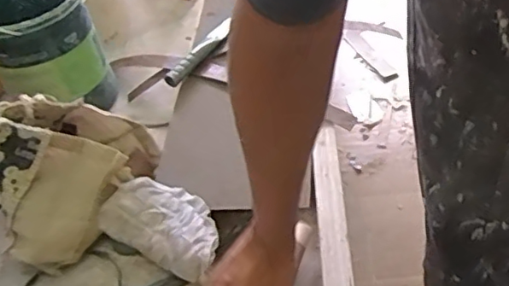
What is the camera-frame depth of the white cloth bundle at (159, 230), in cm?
74.2
